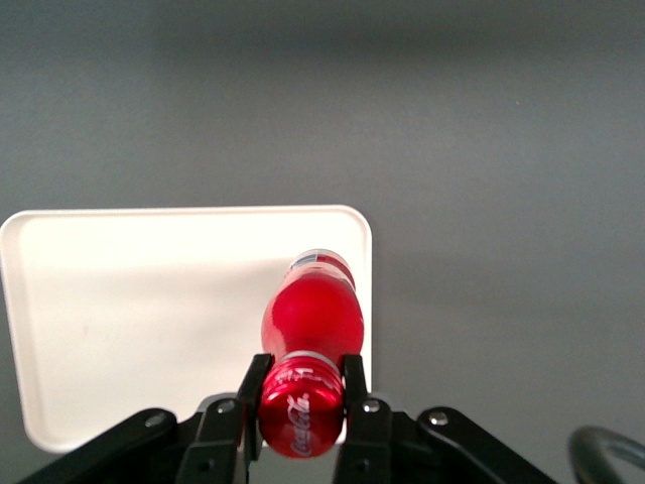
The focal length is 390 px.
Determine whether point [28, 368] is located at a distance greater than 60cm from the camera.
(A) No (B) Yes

(A) No

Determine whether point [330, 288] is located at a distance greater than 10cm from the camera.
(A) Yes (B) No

(A) Yes

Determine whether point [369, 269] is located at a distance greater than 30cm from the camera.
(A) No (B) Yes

(B) Yes

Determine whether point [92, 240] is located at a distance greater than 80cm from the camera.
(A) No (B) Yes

(A) No

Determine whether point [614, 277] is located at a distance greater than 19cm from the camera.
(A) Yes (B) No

(A) Yes

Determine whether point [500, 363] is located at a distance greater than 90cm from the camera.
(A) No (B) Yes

(A) No

